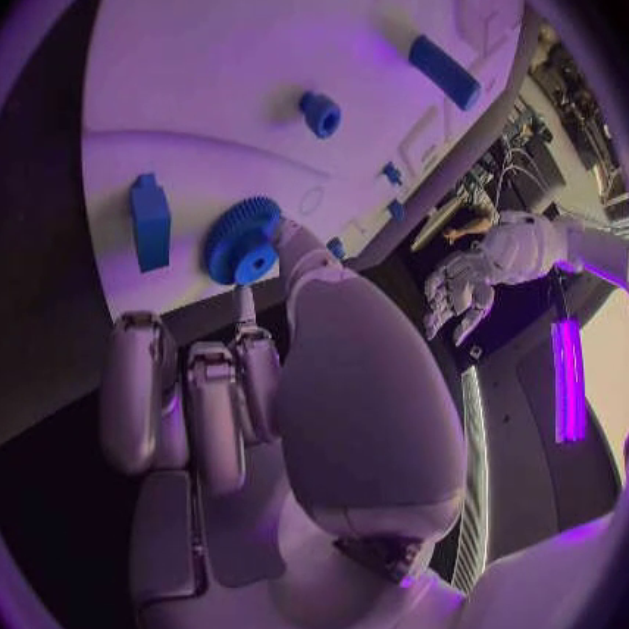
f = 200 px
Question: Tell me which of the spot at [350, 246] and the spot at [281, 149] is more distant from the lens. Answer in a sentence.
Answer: The spot at [350, 246] is more distant.

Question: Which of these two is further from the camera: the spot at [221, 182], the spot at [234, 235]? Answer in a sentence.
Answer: The spot at [234, 235] is the more distant one.

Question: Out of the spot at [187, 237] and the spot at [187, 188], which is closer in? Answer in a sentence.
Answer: The spot at [187, 188] is nearer the lens.

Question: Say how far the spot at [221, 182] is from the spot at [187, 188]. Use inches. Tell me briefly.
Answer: Looks like 0.7 in.

